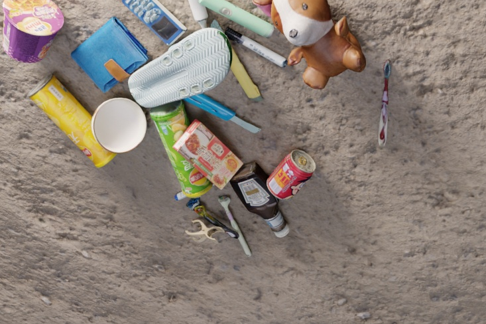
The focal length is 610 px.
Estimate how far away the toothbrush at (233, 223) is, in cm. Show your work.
Edges: (221, 195), (251, 255)
Real size across the view ≈ 15.6 cm
Size in pixels = √((251 − 221)² + (255 − 195)²) = 67 px
Depth = focal length × real size / size in pixels = 610 × 15.6 / 67 = 142.0 cm
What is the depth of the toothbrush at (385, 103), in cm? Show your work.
Edges: (387, 60), (382, 146)
Real size across the view ≈ 16.0 cm
Size in pixels = √((387 − 382)² + (146 − 60)²) = 86 px
Depth = focal length × real size / size in pixels = 610 × 16.0 / 86 = 113.5 cm
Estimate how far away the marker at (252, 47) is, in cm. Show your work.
Edges: (224, 30), (287, 64)
Real size across the view ≈ 13.2 cm
Size in pixels = √((287 − 224)² + (64 − 30)²) = 72 px
Depth = focal length × real size / size in pixels = 610 × 13.2 / 72 = 111.8 cm
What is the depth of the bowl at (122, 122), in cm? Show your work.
Edges: (91, 125), (147, 125)
Real size across the view ≈ 11.6 cm
Size in pixels = 147 − 91 = 56 px
Depth = focal length × real size / size in pixels = 610 × 11.6 / 56 = 126.4 cm
